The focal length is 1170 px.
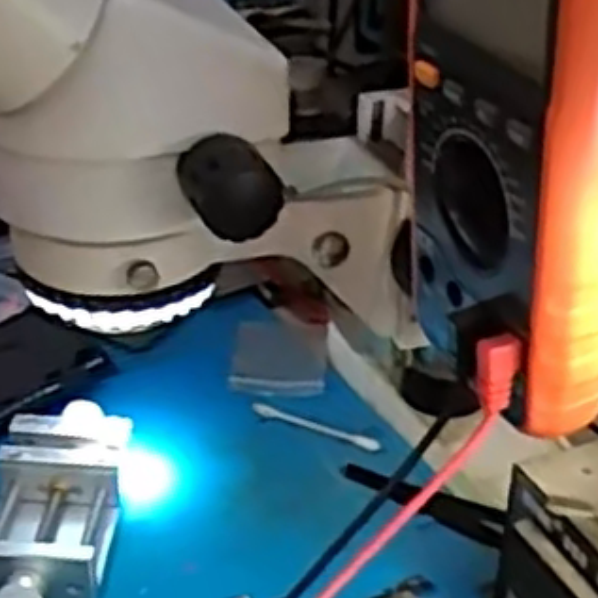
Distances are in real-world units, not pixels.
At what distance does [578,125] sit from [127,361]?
38.2 centimetres

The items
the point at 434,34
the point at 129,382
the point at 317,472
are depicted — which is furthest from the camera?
the point at 129,382

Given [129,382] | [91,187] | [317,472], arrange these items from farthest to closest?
1. [129,382]
2. [317,472]
3. [91,187]

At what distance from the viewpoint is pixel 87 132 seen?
1.340 feet

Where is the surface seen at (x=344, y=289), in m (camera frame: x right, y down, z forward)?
(0.020, -0.004, 0.511)

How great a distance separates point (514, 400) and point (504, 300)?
32mm

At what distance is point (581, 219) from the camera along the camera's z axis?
0.34 metres

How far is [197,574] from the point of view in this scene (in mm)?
506

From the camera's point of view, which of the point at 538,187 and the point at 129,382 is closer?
the point at 538,187

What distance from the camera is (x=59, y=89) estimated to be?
0.40 m

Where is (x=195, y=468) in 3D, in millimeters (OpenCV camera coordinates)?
(-51, 84, 572)

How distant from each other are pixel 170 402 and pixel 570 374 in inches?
11.89

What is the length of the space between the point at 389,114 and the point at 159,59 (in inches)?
6.46

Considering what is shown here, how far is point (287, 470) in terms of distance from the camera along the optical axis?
1.851 feet

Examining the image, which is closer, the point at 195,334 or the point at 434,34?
the point at 434,34

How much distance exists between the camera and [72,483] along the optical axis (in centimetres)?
52.5

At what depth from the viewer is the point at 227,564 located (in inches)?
20.11

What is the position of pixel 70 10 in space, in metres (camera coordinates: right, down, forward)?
(-0.078, -0.099, 0.398)

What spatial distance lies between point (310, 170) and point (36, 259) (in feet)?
0.44

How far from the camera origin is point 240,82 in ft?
1.36

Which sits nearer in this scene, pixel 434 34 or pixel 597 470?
pixel 434 34

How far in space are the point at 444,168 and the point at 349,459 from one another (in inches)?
8.95

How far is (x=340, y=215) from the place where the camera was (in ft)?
1.61
